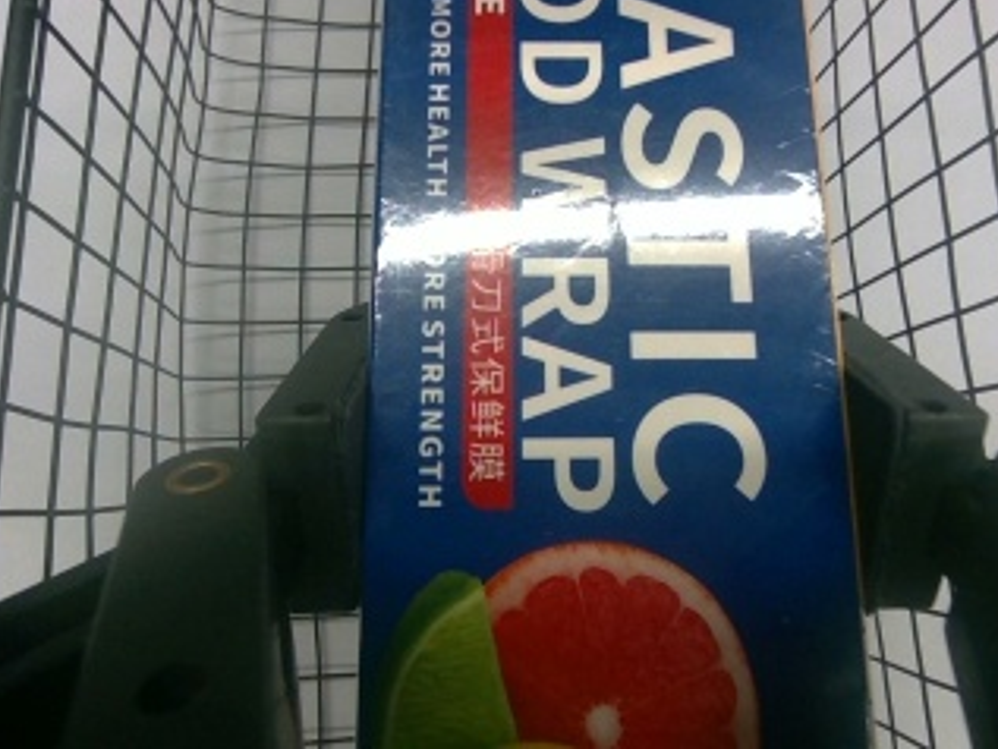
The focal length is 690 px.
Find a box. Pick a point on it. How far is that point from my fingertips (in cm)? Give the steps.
Where the fingertips would meet: at (572, 342), depth ≈ 10.8 cm
Box: at (612, 605), depth ≈ 6.0 cm
Forward = object depth − fingertip depth = 6.0 − 10.8 = -4.8 cm
Right of the fingertips ≈ 0.1 cm
Down from the fingertips ≈ 2.5 cm
Total distance = √(forward² + right² + down²) = √((-4.8)² + 0.1² + 2.5²) = 5.4 cm
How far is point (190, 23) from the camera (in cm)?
16.6
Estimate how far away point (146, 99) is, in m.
0.17
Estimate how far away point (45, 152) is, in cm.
16.2
